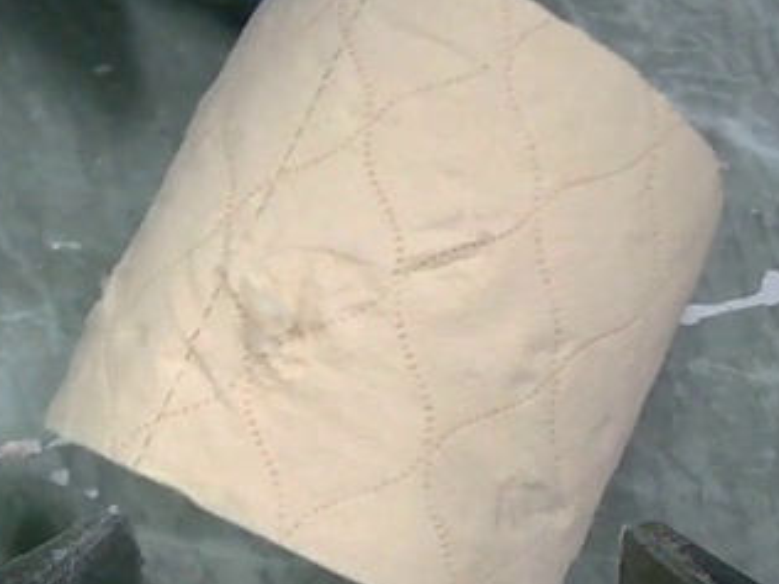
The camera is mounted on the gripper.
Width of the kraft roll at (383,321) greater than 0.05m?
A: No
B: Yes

B

